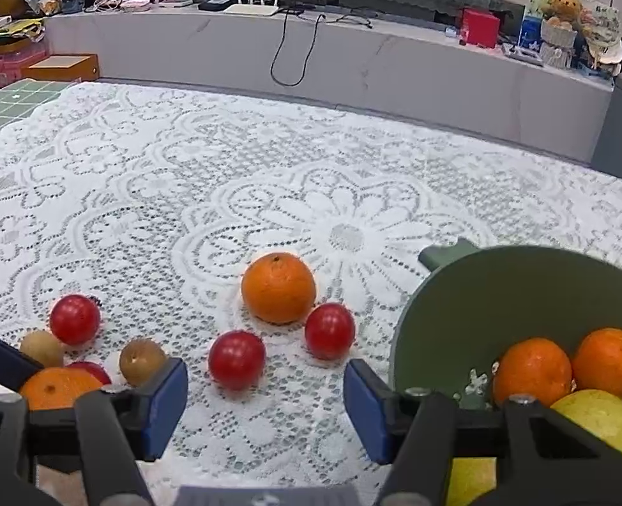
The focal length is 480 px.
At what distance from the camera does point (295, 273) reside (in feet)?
0.936

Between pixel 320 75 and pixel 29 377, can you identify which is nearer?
pixel 29 377

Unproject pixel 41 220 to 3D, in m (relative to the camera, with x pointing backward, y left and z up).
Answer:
(-0.362, 0.228, 0.029)

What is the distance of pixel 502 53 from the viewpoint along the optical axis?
1.566m

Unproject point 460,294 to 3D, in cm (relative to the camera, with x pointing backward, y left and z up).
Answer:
(-23.2, -7.5, -2.1)

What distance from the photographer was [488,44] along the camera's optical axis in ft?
5.227

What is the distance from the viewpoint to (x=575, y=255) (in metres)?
0.240

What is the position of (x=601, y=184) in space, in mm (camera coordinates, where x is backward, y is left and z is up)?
(-518, -367, 85)

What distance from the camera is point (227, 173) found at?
1.458 feet

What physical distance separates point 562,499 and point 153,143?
50.1 centimetres

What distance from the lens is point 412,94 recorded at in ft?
5.480

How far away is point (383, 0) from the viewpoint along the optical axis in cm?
176.5

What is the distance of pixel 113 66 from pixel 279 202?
1.868 meters

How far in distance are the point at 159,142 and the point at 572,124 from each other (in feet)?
5.264

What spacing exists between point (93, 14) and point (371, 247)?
1.995 metres

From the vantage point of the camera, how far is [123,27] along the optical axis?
1.763m

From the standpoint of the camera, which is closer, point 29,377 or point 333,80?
point 29,377

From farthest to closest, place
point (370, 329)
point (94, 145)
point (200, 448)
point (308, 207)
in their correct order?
point (94, 145)
point (308, 207)
point (370, 329)
point (200, 448)

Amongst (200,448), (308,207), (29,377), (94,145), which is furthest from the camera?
(94,145)

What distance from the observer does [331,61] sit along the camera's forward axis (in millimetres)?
1672

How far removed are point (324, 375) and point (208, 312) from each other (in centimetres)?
8.6

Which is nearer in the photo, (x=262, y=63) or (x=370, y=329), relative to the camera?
(x=370, y=329)

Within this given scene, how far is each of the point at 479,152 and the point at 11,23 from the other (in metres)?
2.204
